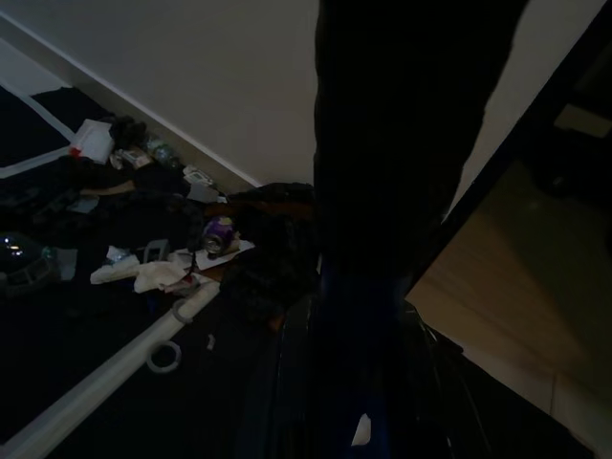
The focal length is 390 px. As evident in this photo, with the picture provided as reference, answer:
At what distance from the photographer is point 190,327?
821 mm

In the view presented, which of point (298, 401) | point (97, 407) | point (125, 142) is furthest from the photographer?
point (125, 142)

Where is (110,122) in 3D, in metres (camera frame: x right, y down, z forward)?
(-0.591, -0.317, 1.158)

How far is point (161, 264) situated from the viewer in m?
0.85

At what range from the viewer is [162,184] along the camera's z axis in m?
1.09

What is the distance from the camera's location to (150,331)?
79.1 centimetres

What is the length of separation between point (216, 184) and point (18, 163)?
19.77 inches

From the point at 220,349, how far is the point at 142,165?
0.60 meters

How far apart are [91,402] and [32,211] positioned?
0.47 metres

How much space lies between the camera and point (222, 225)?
3.098 feet

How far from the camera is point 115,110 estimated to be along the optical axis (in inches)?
48.37

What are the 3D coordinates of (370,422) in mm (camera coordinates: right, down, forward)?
(13, 40, 81)

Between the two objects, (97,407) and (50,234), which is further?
(50,234)

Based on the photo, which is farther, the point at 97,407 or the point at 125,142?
the point at 125,142

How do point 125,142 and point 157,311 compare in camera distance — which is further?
point 125,142

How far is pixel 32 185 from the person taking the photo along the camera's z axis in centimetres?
96.1

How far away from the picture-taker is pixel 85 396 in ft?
2.21

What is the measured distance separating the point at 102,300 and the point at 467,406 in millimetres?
879

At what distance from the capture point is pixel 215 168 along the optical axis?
1105mm

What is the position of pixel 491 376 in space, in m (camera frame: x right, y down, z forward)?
(0.437, 0.352, 0.930)

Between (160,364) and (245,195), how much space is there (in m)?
0.45

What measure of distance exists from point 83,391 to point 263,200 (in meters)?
0.55

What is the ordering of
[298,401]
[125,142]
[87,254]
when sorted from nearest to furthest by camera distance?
[298,401], [87,254], [125,142]
